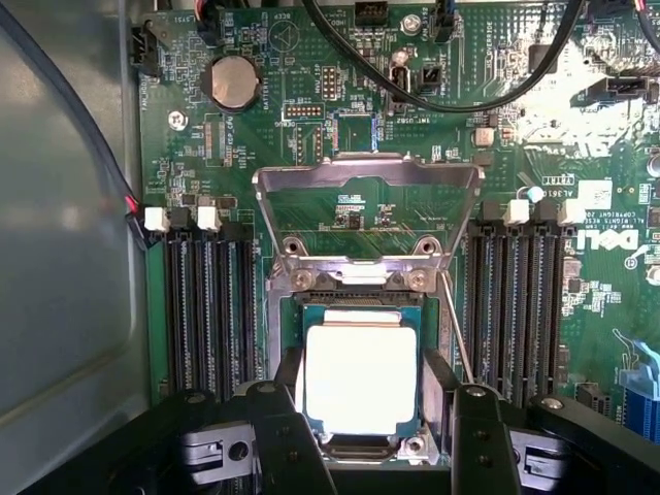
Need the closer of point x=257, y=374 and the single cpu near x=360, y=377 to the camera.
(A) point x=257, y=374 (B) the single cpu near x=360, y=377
(B)
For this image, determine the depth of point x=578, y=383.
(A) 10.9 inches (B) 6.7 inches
(B)
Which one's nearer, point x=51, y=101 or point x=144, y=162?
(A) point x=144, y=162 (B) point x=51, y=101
(B)
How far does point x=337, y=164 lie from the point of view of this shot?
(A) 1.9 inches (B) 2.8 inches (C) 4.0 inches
(C)
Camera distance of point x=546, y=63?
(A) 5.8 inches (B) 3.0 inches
(A)
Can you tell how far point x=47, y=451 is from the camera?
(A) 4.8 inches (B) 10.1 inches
(A)
